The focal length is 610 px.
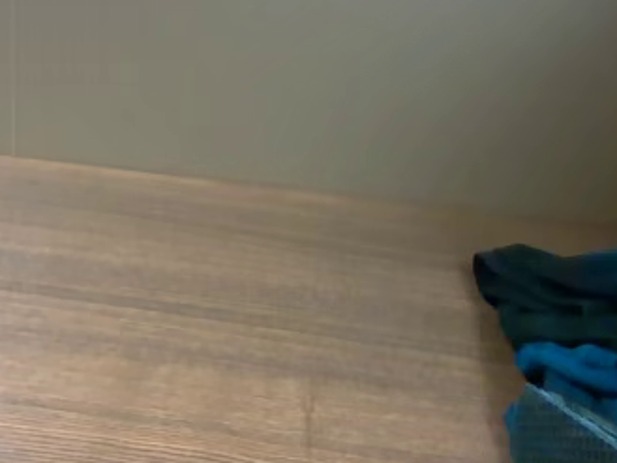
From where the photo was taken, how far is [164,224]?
1.737 feet

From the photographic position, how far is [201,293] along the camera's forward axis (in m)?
0.450

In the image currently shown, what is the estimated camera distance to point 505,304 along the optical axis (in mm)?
477

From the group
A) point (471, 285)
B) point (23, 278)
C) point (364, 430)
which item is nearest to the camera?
point (364, 430)

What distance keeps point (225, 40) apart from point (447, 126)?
0.232 m

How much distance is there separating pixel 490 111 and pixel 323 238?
21.1 centimetres

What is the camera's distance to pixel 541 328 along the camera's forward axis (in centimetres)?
42.5

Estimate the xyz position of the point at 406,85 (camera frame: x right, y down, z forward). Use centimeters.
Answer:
(9.1, -14.1, 58.9)

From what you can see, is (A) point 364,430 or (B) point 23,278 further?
(B) point 23,278

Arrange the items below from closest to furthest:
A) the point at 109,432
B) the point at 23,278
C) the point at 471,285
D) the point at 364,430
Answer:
the point at 109,432 → the point at 364,430 → the point at 23,278 → the point at 471,285

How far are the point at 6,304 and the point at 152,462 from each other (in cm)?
16.6

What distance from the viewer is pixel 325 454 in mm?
342

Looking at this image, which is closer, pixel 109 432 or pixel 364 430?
pixel 109 432

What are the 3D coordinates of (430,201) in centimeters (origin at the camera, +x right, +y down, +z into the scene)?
(12.5, -3.3, 65.9)

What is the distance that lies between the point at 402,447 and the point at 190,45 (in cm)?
39.1

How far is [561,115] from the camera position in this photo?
0.614 m

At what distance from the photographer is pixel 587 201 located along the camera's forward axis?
0.668 metres

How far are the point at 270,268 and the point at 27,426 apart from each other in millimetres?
228

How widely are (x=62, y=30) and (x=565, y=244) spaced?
20.65 inches

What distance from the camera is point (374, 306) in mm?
475

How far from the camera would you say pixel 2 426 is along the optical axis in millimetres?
313

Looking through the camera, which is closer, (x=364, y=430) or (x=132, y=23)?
(x=364, y=430)

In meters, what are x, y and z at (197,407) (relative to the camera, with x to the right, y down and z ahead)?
(-0.065, 0.101, 0.352)
